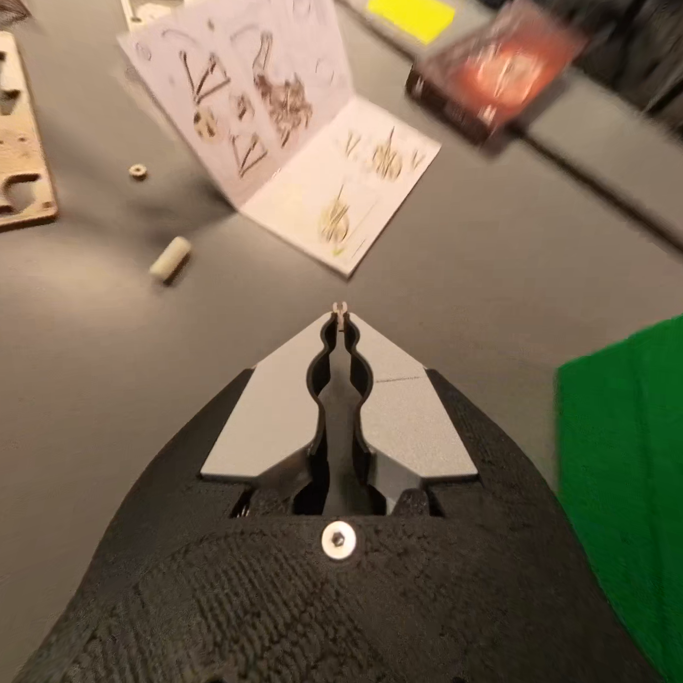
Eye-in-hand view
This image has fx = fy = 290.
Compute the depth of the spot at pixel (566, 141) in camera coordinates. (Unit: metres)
0.288 m.
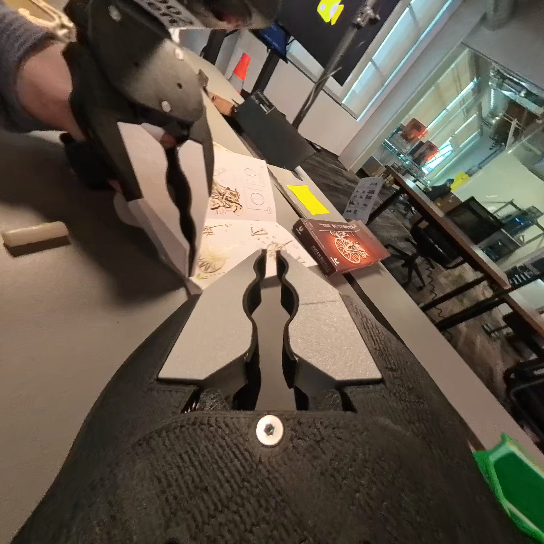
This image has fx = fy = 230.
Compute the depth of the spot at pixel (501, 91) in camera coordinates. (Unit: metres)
4.468 m.
